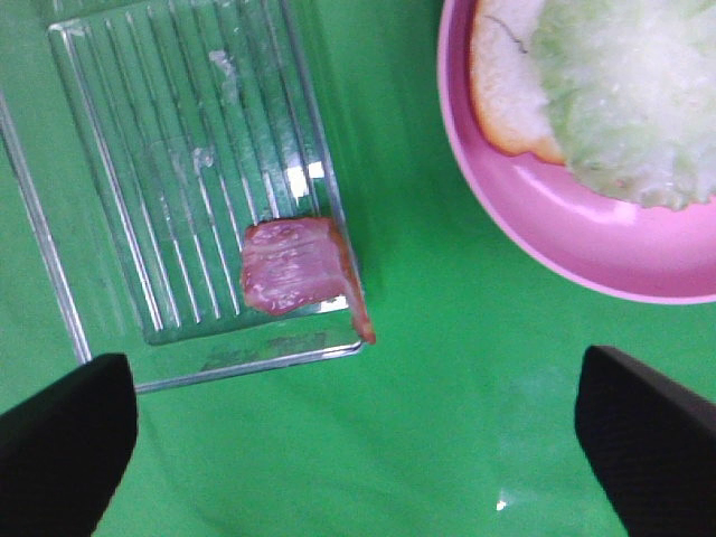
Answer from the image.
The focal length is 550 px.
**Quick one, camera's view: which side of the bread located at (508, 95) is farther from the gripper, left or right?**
right

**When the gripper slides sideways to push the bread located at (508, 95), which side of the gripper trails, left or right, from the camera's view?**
left

